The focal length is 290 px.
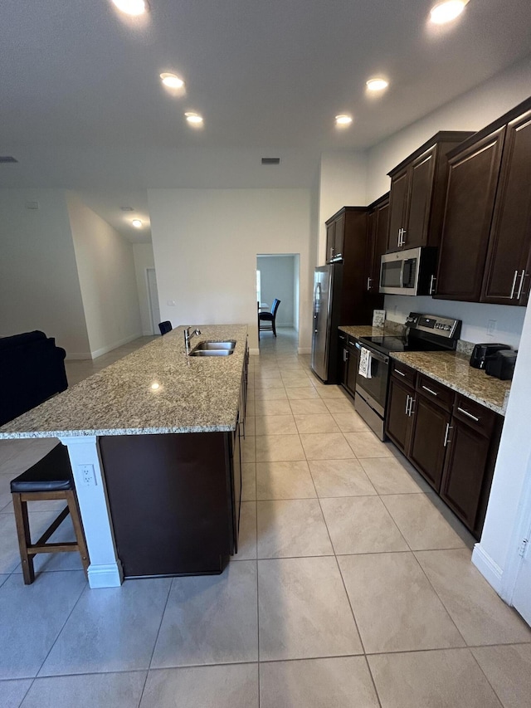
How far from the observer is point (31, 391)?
3152 mm

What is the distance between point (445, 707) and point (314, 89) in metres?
4.07

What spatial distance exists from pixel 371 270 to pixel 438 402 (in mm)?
2204

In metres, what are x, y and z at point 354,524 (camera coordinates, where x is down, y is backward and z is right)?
(1.05, -1.76, 0.55)

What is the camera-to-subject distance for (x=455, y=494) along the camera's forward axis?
1715 millimetres

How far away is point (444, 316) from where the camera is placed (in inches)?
104

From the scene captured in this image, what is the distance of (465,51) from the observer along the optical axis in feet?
6.87

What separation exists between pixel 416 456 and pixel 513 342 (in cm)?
104

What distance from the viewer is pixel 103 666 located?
1.11 m

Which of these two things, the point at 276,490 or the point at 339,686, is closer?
the point at 339,686

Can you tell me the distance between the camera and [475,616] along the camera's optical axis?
49.8 inches

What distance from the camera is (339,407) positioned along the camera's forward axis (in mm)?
3338

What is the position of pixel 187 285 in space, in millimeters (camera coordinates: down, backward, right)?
(-1381, -5738, -1573)

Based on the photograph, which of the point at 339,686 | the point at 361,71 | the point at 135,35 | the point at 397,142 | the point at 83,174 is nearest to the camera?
the point at 339,686

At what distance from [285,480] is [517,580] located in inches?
51.3

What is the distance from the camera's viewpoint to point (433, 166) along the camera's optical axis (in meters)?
2.21

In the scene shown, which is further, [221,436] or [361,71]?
[361,71]

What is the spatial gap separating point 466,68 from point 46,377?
5.03 metres

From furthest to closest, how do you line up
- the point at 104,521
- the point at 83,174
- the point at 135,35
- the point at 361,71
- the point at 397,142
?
1. the point at 83,174
2. the point at 397,142
3. the point at 361,71
4. the point at 135,35
5. the point at 104,521

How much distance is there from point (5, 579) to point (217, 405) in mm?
1432

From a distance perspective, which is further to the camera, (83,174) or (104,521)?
(83,174)

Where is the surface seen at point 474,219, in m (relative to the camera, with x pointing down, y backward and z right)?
(-0.89, -1.89, 1.39)

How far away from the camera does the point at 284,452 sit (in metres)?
2.49
